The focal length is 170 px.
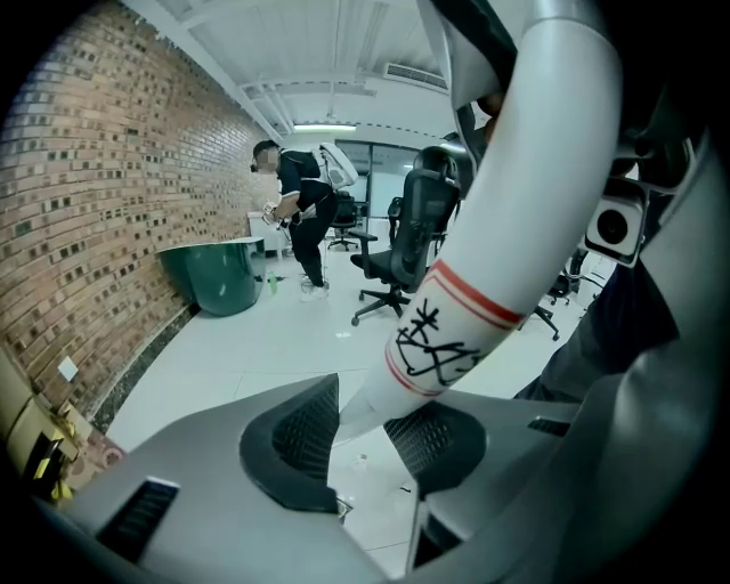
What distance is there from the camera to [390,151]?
3.96 m

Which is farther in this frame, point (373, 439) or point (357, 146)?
point (357, 146)

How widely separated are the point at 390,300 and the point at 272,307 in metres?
1.04

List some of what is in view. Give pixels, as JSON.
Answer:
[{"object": "smooth white cylindrical handle", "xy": [525, 205]}]

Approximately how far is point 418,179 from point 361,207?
13.587 feet

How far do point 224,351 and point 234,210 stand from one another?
1.95 metres

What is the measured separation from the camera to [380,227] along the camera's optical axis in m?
4.68

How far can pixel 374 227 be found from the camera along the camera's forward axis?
15.485 feet

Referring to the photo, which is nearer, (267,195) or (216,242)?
(216,242)

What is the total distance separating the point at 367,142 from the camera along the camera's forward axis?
3.81 m

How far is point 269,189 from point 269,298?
248.5 centimetres

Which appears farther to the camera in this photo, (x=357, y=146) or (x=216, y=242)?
(x=357, y=146)

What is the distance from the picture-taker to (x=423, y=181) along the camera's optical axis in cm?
74.4

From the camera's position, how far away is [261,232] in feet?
8.51

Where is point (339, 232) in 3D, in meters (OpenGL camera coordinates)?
(-0.429, 1.196, -3.779)

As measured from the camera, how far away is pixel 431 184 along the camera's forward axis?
2.524 feet

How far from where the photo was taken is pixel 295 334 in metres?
1.15

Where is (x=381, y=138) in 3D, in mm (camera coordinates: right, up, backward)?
(610, 3850, -3701)
